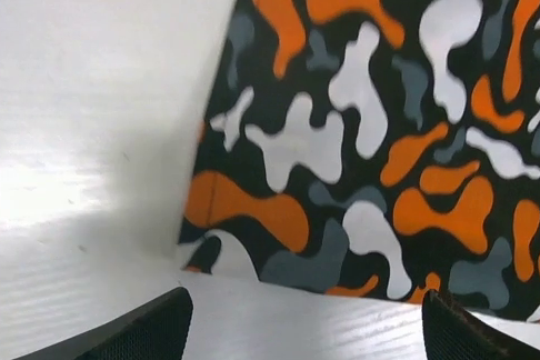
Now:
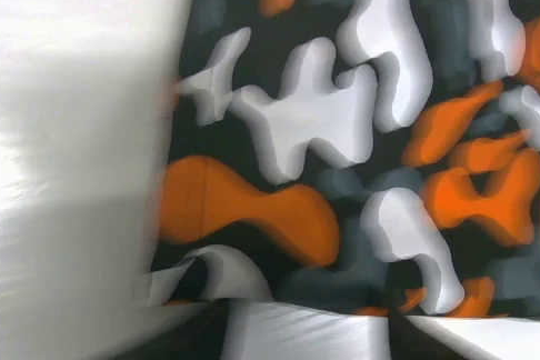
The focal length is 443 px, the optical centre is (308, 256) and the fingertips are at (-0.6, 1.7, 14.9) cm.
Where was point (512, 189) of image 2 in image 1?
[465, 208]
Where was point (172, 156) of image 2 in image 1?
[195, 170]
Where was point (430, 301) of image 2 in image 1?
[384, 288]
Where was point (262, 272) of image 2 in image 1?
[248, 253]
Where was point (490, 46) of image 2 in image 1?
[435, 99]
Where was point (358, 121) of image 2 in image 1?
[329, 152]
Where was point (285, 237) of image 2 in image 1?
[268, 230]
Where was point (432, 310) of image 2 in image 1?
[389, 295]
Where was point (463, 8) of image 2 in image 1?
[412, 73]
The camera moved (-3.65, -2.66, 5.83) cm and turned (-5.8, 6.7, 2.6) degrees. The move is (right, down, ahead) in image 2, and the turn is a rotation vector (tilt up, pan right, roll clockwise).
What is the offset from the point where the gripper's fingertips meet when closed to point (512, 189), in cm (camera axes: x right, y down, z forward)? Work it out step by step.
In image 1: (465, 208)
Lens distortion: small
With the camera's turn undone = (465, 208) rotated by (5.8, -6.7, -2.6) degrees = (408, 158)
Disparity in x = 408 - 512 = -104 px
Pixels from centre = 408 - 308 = 100 px
Depth = (focal length * move right - pixels from centre * move ahead) / disparity = (443 * (-3.65) - 100 * 5.83) / (-104) = (-1616.95 - 583) / (-104) = -2199.95 / (-104) = 21.2 cm
Right of the camera: about 9.9 cm
Down from the camera: about -3.3 cm
From the fingertips = (right, down, depth) - fingertips = (9.9, -3.3, 21.2) - (-0.6, 1.7, 14.9) = (10.5, -5.0, 6.3) cm
If I closed now, would that point be between the fingertips? no
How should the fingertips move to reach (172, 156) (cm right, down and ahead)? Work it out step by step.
In image 1: (195, 170)
Lens distortion: small
With the camera's turn undone = (195, 170) rotated by (5.8, -6.7, -2.6) degrees = (129, 125)
Disparity in x = 129 - 172 = -43 px
Pixels from centre = 129 - 308 = -179 px
Depth = (focal length * move right - pixels from centre * move ahead) / disparity = (443 * (-3.65) - (-179) * 5.83) / (-43) = (-1616.95 - (-1043.57)) / (-43) = -573.38 / (-43) = 13.3 cm
Right of the camera = (x - centre x) * depth / focal length = (172 - 308) * 13.3 / 443 = -4.1 cm
Down from the camera = (y - centre y) * depth / focal length = (156 - 256) * 13.3 / 443 = -3.0 cm
From the fingertips = (right, down, depth) - fingertips = (-4.1, -3.0, 13.3) - (-0.6, 1.7, 14.9) = (-3.5, -4.7, -1.6) cm
If I closed now, would that point be between the fingertips? no
